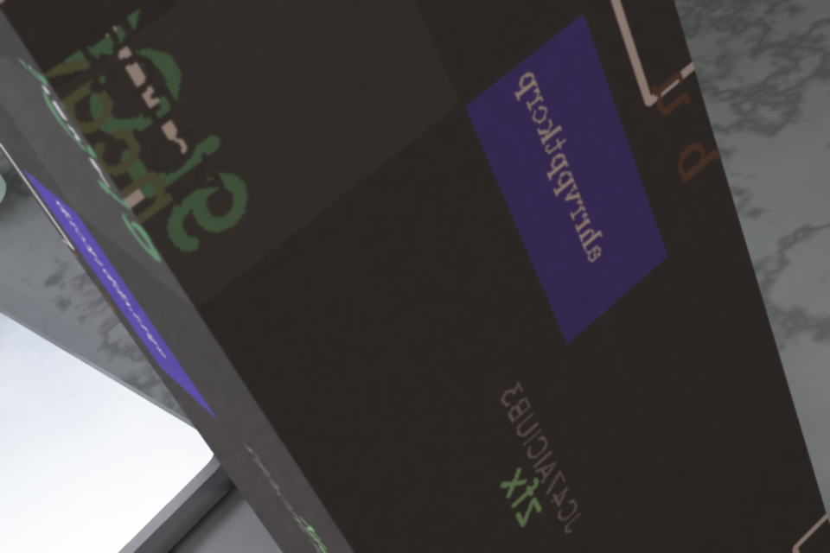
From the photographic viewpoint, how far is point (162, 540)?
0.354 meters

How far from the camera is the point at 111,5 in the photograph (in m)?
0.139

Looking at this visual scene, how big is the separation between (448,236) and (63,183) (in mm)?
49

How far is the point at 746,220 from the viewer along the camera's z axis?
37.0 centimetres

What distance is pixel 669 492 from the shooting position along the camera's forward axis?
22.1 cm

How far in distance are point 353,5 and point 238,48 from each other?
0.015m

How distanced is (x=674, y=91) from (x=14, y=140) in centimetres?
9.0

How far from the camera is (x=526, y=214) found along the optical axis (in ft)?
0.596

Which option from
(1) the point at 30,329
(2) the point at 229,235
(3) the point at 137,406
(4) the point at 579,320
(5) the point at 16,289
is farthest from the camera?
(5) the point at 16,289

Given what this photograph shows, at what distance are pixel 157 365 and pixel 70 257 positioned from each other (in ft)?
0.884

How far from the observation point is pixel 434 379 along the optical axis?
18.3cm

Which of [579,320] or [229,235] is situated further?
[579,320]

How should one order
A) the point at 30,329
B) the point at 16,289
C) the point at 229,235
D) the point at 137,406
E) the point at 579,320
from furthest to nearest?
the point at 16,289 > the point at 30,329 > the point at 137,406 > the point at 579,320 > the point at 229,235

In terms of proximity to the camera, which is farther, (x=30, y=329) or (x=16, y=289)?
(x=16, y=289)

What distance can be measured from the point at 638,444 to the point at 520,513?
0.075 feet

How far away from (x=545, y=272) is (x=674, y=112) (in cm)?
2.9

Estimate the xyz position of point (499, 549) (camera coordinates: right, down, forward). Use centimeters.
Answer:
(1.2, 4.0, 20.2)

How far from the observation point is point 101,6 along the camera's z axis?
0.455 feet

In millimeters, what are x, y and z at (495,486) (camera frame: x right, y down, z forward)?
(11, 30, 197)

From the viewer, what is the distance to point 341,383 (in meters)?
0.174

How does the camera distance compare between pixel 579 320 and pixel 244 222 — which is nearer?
pixel 244 222

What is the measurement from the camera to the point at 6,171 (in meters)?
0.552

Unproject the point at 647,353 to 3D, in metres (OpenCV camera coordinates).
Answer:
(0.034, 0.011, 0.206)
